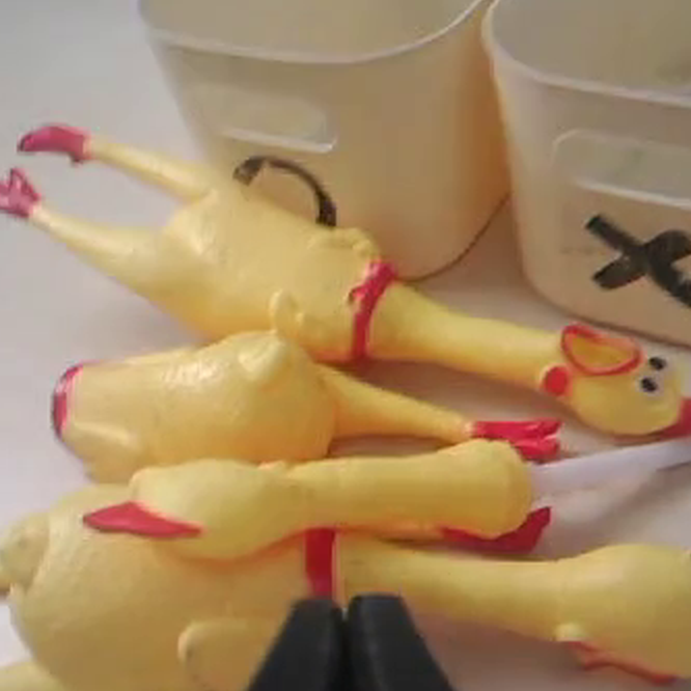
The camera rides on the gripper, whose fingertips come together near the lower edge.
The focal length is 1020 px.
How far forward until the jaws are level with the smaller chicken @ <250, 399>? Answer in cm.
29.0 centimetres
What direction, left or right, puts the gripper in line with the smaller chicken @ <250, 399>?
left
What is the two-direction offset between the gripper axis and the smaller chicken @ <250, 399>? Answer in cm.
left by 3.5 centimetres, down by 7.4 centimetres
